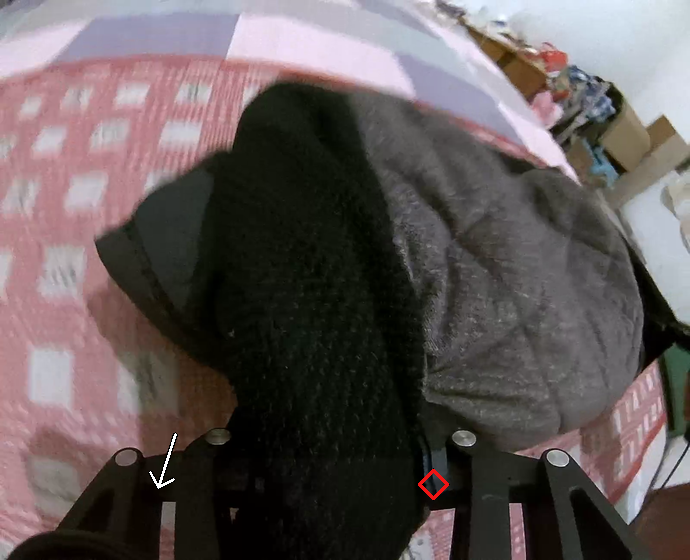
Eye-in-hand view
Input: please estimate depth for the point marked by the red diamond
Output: 0.058 m.
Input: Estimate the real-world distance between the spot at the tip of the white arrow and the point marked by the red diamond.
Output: 0.073 m.
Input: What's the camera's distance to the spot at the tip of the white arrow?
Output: 0.047 m.
